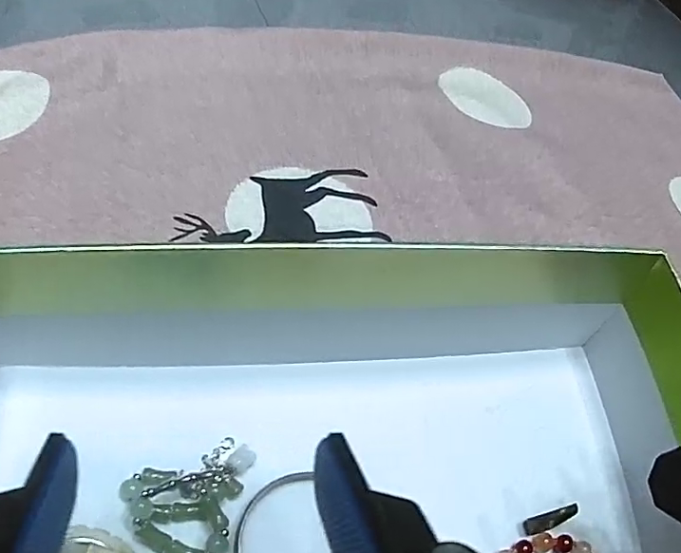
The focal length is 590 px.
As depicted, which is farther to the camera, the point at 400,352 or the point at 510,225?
the point at 510,225

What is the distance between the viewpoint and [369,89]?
36.6 centimetres

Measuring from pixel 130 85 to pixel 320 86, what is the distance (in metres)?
0.12

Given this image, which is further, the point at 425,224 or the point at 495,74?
the point at 495,74

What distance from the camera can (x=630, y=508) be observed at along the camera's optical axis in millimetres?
227

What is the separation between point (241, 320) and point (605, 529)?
7.10 inches

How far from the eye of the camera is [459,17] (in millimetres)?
1519

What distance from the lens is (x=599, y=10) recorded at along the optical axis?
1.92 m

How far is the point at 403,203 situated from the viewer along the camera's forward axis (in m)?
0.31

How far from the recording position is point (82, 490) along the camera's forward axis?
0.18 metres

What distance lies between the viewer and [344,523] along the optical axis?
101mm

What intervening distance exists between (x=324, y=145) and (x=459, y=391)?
157mm

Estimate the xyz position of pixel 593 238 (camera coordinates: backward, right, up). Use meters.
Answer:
(-0.331, 0.155, 0.023)

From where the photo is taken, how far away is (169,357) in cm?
21.0

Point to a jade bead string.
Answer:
[179, 517]

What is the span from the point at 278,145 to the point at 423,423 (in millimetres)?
169

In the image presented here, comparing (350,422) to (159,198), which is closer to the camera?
(350,422)

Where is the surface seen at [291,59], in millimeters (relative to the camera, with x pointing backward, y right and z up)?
(-366, -27, 142)
